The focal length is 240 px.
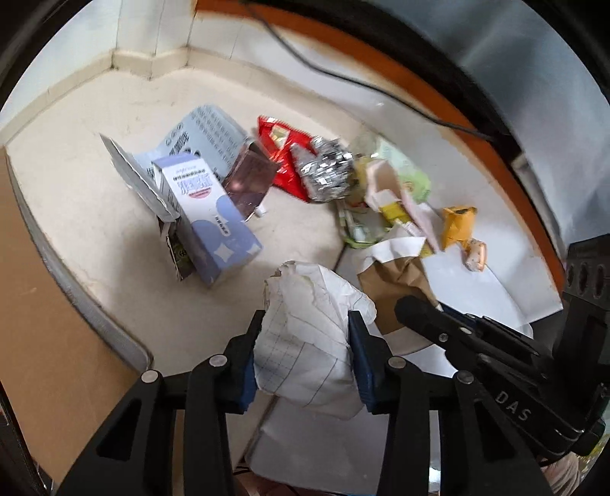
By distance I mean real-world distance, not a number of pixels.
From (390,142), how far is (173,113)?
28.8cm

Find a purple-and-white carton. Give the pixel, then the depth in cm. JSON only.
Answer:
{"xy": [214, 217], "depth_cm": 13.6}

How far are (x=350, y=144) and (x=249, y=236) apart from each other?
229mm

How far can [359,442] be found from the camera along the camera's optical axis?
148 mm

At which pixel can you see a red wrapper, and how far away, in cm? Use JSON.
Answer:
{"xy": [282, 152], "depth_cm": 21.7}

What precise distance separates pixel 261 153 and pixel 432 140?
0.781 feet

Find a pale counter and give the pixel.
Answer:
(95, 198)

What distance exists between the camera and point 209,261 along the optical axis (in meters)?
0.128

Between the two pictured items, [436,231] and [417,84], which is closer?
[417,84]

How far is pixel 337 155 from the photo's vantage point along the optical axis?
214 millimetres

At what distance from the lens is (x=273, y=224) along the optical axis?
0.663 ft

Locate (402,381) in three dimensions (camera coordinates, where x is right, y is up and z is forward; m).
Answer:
(0.031, -0.039, 0.062)

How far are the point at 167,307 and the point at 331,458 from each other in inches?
6.69

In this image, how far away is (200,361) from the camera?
13.5 centimetres

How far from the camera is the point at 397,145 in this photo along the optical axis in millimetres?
278

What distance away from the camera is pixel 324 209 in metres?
0.233

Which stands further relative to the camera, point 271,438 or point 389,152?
point 389,152

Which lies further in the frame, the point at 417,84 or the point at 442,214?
the point at 442,214

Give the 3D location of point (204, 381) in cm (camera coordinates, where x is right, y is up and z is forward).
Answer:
(-3.1, -3.9, 6.2)

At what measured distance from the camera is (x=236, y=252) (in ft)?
0.447
